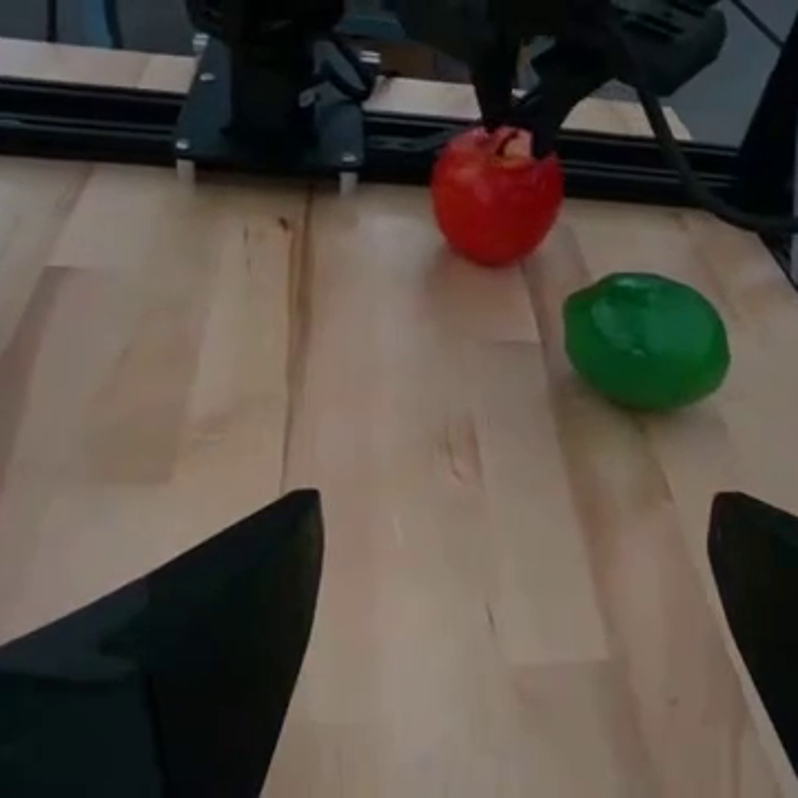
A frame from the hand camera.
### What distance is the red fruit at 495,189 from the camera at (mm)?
Roughly 412 mm.

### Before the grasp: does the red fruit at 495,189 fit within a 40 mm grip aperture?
No.

